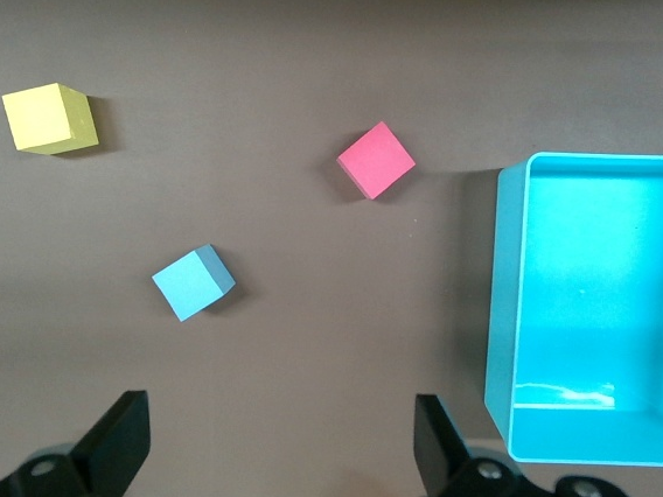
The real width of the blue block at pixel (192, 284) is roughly 74 mm.
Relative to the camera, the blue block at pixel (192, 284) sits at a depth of 497 mm.
